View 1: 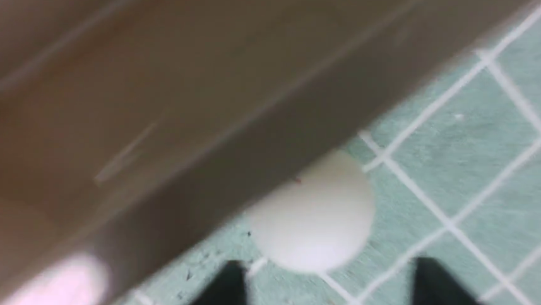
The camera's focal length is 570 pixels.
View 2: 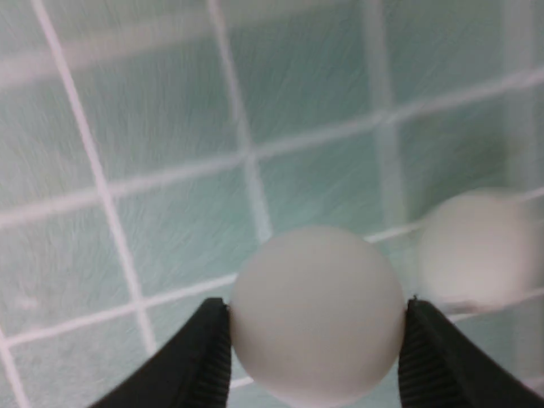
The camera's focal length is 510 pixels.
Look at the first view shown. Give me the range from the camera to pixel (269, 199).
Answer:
0.163 metres
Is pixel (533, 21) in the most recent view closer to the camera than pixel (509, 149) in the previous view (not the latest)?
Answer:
yes
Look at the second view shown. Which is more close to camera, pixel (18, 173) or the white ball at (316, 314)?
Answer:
the white ball at (316, 314)
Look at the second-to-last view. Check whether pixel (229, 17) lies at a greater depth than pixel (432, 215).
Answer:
no
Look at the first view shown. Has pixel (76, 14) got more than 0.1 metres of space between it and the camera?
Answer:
yes
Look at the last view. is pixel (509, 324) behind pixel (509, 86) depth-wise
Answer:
yes
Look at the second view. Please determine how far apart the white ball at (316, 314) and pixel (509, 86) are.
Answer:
0.101 metres
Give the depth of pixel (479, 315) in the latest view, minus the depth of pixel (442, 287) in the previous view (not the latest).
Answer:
0.080 metres
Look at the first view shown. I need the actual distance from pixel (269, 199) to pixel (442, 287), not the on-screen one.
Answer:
0.072 metres
